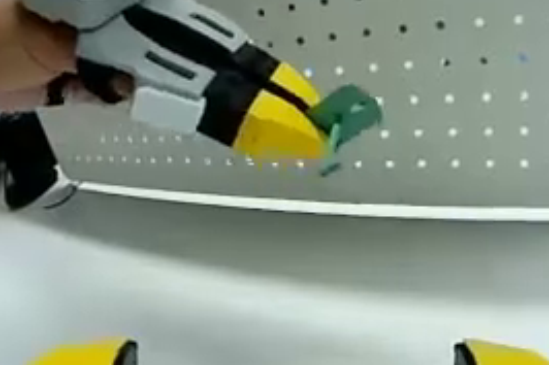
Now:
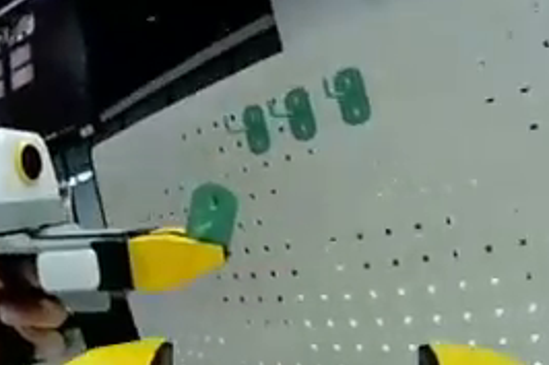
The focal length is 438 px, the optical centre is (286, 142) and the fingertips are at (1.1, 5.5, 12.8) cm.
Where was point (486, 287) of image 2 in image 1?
[428, 70]
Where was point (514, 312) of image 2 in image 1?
[460, 101]
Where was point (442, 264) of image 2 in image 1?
[384, 41]
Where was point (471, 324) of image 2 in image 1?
[417, 109]
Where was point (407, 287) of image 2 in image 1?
[346, 65]
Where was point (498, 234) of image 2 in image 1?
[437, 12]
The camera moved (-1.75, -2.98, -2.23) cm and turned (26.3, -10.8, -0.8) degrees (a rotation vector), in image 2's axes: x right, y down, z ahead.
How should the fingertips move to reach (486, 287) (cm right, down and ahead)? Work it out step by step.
Match in image 1: (428, 70)
Lens distortion: too large to triangulate
Depth ≈ 28.8 cm
Right of the camera ≈ 14.8 cm
Down from the camera ≈ 10.8 cm
From the fingertips = (right, down, depth) - fingertips = (14.8, 10.8, 28.8) - (1.1, 5.5, 12.8) = (13.7, 5.3, 16.0) cm
Between the fingers? no
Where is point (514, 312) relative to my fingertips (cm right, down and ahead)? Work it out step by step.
Match in image 1: (460, 101)
Lens distortion: too large to triangulate
Depth ≈ 27.5 cm
Right of the camera ≈ 16.9 cm
Down from the camera ≈ 12.6 cm
From the fingertips = (right, down, depth) - fingertips = (16.9, 12.6, 27.5) - (1.1, 5.5, 12.8) = (15.8, 7.1, 14.7) cm
Between the fingers? no
